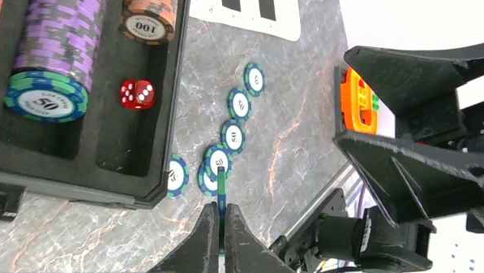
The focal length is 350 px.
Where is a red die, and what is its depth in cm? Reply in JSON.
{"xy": [137, 93], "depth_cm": 23.8}
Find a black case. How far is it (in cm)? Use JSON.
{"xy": [122, 143], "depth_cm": 24.6}
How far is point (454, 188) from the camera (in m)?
0.21
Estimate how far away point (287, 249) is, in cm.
46.2
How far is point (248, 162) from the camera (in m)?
0.41
